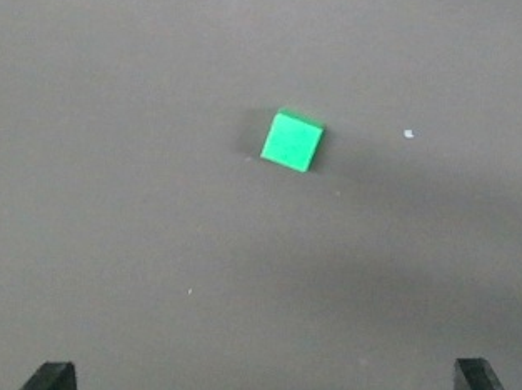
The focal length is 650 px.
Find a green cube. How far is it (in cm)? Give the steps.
Position in the image: (294, 135)
Opposite edges: (268, 131), (315, 149)
Size in the image = sqrt((315 - 268)^2 + (149 - 131)^2) = 50 px
Physical size ≈ 3.8 cm
Depth = focal length * physical size / size in the image = 650 * 3.8 / 50 = 49.4 cm
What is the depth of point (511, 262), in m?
0.528
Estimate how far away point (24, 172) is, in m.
0.529
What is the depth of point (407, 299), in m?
0.538
